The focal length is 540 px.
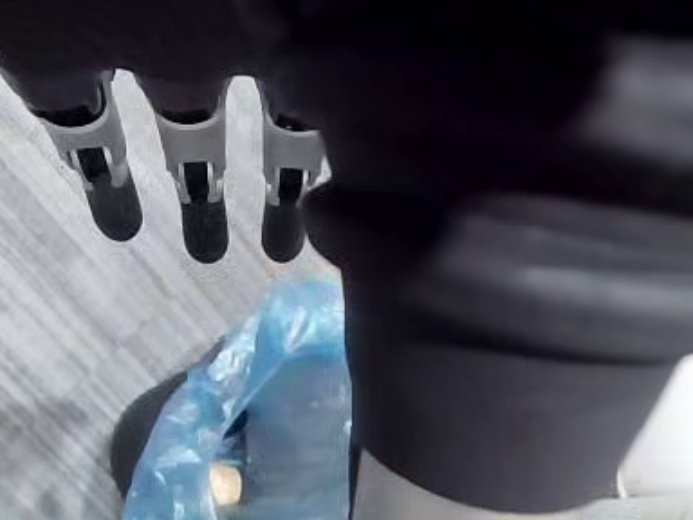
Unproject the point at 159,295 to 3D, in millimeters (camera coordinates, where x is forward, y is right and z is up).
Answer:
(635, -226, -42)

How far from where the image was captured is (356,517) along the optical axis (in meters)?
0.09

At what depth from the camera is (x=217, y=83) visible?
0.10 metres

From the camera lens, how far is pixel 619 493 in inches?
23.54

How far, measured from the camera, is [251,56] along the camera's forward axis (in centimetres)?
7.5

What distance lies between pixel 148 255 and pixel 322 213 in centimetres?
61.7

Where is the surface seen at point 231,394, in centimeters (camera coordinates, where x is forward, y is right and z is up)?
(37.5, -8.3, -9.7)

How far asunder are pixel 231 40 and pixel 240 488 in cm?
58.3

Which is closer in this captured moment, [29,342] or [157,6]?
[157,6]

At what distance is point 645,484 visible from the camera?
0.58 meters

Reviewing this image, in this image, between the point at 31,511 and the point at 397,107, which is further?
the point at 31,511

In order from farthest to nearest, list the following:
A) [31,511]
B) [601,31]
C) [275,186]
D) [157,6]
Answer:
[31,511]
[275,186]
[157,6]
[601,31]

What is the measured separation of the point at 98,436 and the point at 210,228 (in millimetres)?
485

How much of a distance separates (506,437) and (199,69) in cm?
6.8

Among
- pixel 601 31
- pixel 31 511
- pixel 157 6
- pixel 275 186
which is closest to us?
pixel 601 31

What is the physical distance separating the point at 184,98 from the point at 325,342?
0.34 m

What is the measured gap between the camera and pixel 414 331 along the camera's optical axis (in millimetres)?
63

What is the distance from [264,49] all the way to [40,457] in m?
0.58

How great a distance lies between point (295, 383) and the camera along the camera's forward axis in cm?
55.1

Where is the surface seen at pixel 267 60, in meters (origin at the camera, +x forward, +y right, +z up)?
(0.067, -0.010, 0.023)

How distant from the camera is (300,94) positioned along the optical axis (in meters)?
0.07

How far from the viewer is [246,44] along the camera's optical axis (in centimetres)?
7.4

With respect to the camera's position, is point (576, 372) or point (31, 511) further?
point (31, 511)
